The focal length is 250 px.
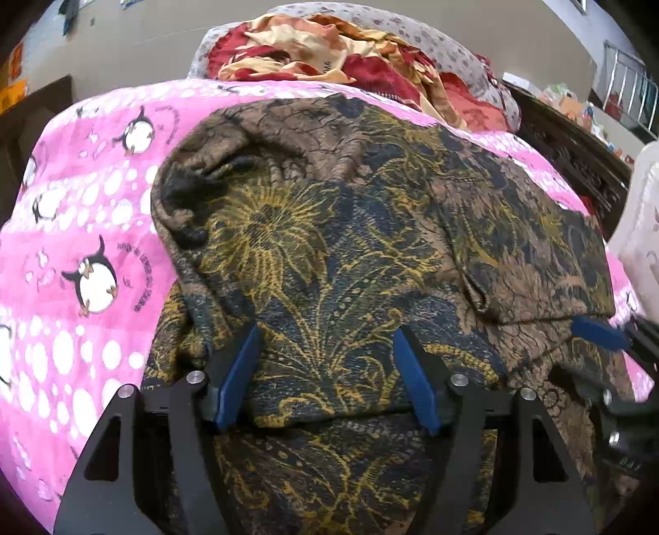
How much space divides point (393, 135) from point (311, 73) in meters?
0.297

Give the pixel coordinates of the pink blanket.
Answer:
(82, 230)

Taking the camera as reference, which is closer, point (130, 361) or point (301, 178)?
point (130, 361)

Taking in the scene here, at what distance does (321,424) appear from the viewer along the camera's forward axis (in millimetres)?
87

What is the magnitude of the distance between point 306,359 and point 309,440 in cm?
3.5

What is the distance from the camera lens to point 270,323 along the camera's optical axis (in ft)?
0.350

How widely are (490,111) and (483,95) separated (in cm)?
14.3

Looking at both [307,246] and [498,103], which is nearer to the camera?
[307,246]

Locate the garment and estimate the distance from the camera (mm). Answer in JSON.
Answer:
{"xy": [338, 230], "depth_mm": 140}

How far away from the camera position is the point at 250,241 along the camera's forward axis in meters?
0.127

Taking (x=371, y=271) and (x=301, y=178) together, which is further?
(x=301, y=178)

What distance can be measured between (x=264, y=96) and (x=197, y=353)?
209 millimetres

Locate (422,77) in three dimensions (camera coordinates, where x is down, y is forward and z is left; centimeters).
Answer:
(-56.6, 55.2, -28.8)

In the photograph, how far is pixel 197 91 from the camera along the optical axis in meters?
0.170

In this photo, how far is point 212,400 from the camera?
2.51 inches

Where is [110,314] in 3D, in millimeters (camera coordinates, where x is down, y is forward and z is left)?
(25, 98, 116)

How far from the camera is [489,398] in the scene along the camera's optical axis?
6.3cm

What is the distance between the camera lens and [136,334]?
9.7cm

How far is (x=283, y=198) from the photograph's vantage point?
0.149 m
